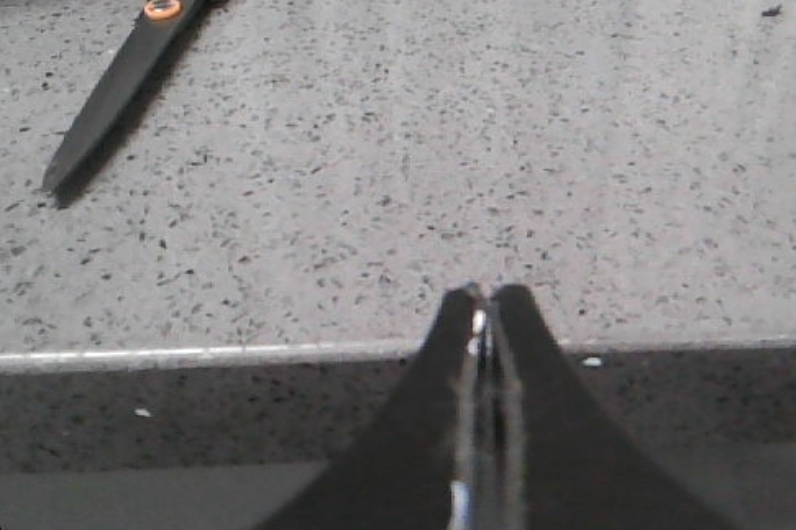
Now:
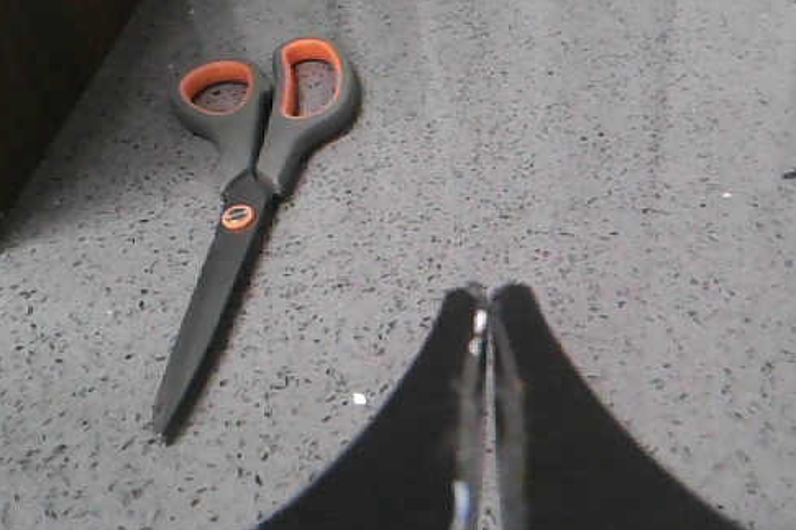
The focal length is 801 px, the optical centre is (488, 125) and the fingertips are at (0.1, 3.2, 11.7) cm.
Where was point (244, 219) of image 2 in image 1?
[169, 10]
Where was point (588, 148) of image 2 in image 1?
out of view
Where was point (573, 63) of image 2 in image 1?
out of view
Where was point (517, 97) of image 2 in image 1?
out of view
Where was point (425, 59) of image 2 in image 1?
out of view
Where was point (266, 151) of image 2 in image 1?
out of view
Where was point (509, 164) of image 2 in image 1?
out of view
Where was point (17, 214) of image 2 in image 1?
out of view
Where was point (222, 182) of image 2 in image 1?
out of view
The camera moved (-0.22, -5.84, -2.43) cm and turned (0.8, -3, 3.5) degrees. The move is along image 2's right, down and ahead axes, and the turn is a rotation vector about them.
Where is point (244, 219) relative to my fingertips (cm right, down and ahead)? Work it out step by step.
Same point in image 1: (169, 10)
Lens distortion: small
Without the rotation = (169, 10) rotated by (-0.8, 3, -3.5) degrees = (211, 41)
Parallax in y = 41 − 219 = -178 px
Pixels from centre = 41 − 125 = -84 px
Depth = (focal length × move down − pixels from centre × move ahead) ÷ parallax = (801 × (-5.84) − (-84) × (-2.43)) ÷ (-178) = (-4677.84 − 204.12) ÷ (-178) = -4881.96 ÷ (-178) = 27.4 cm
Right of the camera = (x − centre x) × depth ÷ focal length = (244 − 488) × 27.4 ÷ 801 = -8.3 cm
Down from the camera = (y − centre y) × depth ÷ focal length = (219 − 125) × 27.4 ÷ 801 = 3.2 cm
From the fingertips = (right, down, depth) − fingertips = (-8.3, 3.2, 27.4) − (0.1, 3.2, 11.7) = (-8.4, 0.0, 15.7) cm
Is that point where the fingertips would close? no
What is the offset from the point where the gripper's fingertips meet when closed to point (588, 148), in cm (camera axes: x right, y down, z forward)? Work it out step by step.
Same point in image 1: out of view, so can't triangulate
Depth by eye ≈ 31.3 cm
Right of the camera = (x − centre x) × depth ÷ focal length = (588 − 488) × 31.3 ÷ 801 = 3.9 cm
Down from the camera = (y − centre y) × depth ÷ focal length = (148 − 125) × 31.3 ÷ 801 = 0.9 cm
From the fingertips = (right, down, depth) − fingertips = (3.9, 0.9, 31.3) − (0.1, 3.2, 11.7) = (3.8, -2.3, 19.6) cm
Is that point where the fingertips would close? no
